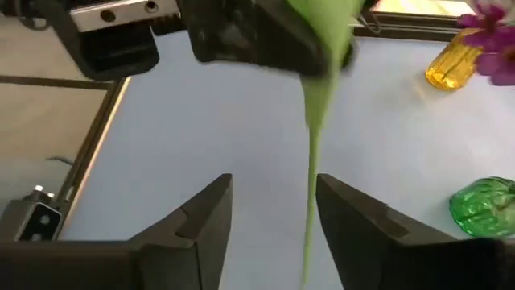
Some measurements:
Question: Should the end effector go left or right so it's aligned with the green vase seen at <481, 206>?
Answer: Pretty sure it's right.

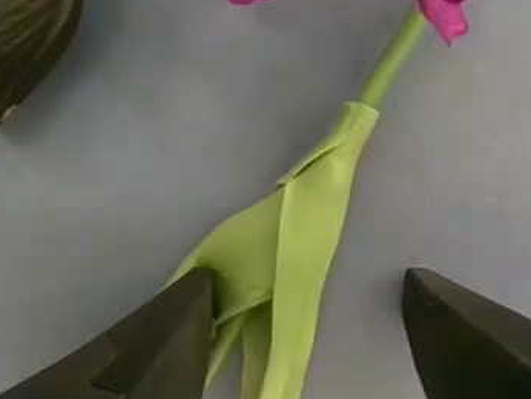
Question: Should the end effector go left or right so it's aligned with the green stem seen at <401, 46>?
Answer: Pretty sure it's right.

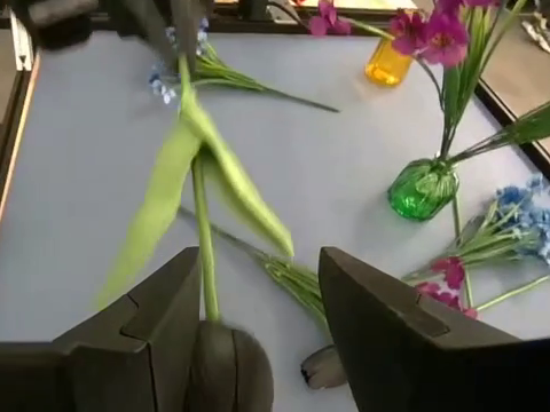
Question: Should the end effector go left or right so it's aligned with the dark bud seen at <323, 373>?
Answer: Pretty sure it's right.

